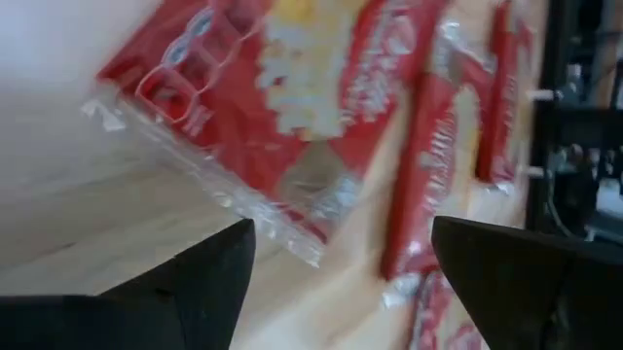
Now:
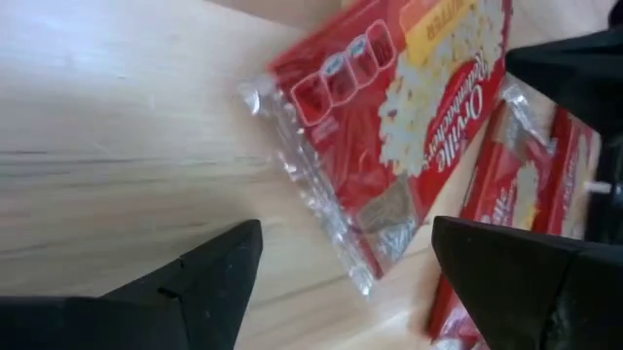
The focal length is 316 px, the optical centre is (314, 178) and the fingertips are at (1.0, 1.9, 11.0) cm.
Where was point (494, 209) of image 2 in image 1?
[432, 143]
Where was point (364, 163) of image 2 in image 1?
[262, 141]
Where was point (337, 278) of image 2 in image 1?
[271, 253]
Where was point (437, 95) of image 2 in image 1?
[341, 44]
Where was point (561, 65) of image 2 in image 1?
out of view
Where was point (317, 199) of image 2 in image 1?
[223, 191]
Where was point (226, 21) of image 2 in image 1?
out of view
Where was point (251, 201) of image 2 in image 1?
[135, 203]
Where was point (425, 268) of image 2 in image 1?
[372, 216]
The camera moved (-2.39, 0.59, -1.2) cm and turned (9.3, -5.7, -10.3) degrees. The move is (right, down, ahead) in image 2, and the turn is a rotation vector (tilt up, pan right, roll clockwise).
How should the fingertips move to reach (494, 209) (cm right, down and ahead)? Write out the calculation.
Same point in image 1: (432, 143)
Lens distortion: small
Corrected for the turn = (432, 143) rotated by (-9.3, 5.7, 10.3) degrees = (469, 219)
Shift in x = 469 - 494 = -25 px
Pixels from centre = 469 - 314 = 155 px
Depth = (focal length · move right - pixels from centre · move ahead) / shift = (316 · (-2.39) - 155 · (-1.2)) / (-25) = (-755.24 - (-186)) / (-25) = -569.24 / (-25) = 22.8 cm
Right of the camera = (x - centre x) · depth / focal length = (494 - 314) · 22.8 / 316 = 13.0 cm
Down from the camera = (y - centre y) · depth / focal length = (209 - 178) · 22.8 / 316 = 2.2 cm
From the fingertips = (right, down, depth) - fingertips = (13.0, 2.2, 22.8) - (1.0, 1.9, 11.0) = (12.0, 0.3, 11.8) cm
Would the fingertips close on that exact spot? no
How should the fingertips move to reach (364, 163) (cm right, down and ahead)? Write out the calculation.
Same point in image 1: (262, 141)
Lens distortion: small
Corrected for the turn = (262, 141) rotated by (-9.3, 5.7, 10.3) degrees = (297, 187)
Shift in x = 297 - 364 = -67 px
Pixels from centre = 297 - 314 = -17 px
Depth = (focal length · move right - pixels from centre · move ahead) / shift = (316 · (-2.39) - (-17) · (-1.2)) / (-67) = (-755.24 - 20.4) / (-67) = -775.64 / (-67) = 11.6 cm
Right of the camera = (x - centre x) · depth / focal length = (364 - 314) · 11.6 / 316 = 1.8 cm
Down from the camera = (y - centre y) · depth / focal length = (163 - 178) · 11.6 / 316 = -0.6 cm
From the fingertips = (right, down, depth) - fingertips = (1.8, -0.6, 11.6) - (1.0, 1.9, 11.0) = (0.8, -2.5, 0.6) cm
Would the fingertips close on that exact spot? no
